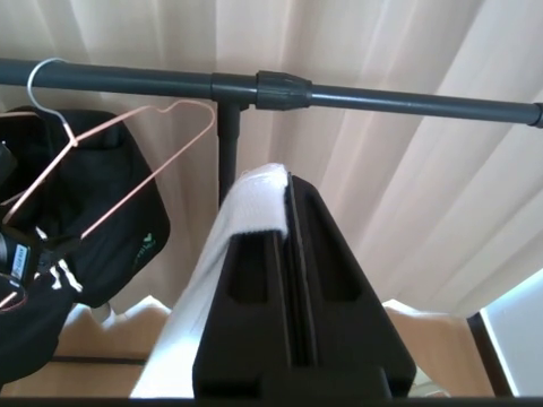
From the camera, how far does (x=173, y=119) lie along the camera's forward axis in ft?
2.248

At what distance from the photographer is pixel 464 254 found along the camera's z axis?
1.124 m

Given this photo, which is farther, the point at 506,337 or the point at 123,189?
the point at 506,337

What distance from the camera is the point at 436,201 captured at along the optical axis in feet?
2.972

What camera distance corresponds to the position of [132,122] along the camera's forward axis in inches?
26.44

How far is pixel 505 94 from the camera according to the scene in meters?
0.660

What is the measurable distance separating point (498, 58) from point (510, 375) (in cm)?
120.0

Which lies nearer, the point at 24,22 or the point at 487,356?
the point at 24,22

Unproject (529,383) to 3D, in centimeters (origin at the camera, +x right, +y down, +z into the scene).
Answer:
(84.5, 59.2, 124.9)

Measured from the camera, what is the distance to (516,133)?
74.0 centimetres

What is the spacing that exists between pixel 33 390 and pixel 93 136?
1101 mm

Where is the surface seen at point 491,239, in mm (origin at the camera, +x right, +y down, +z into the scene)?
(609, 99, 1056)

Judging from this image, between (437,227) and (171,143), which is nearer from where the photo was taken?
(171,143)

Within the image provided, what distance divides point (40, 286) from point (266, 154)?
0.471 m

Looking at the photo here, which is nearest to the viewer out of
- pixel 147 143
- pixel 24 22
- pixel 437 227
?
pixel 24 22

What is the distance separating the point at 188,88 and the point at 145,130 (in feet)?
1.339

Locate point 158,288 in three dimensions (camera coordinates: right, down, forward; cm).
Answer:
(-39.7, 29.9, 127.8)

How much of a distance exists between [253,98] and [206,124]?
1.234 feet

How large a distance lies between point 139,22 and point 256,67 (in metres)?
0.192

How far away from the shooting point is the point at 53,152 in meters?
0.489

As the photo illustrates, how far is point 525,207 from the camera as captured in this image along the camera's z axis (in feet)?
3.088

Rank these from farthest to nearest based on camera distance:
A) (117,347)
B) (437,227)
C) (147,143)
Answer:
(117,347) → (437,227) → (147,143)

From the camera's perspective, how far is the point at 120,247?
70.3cm
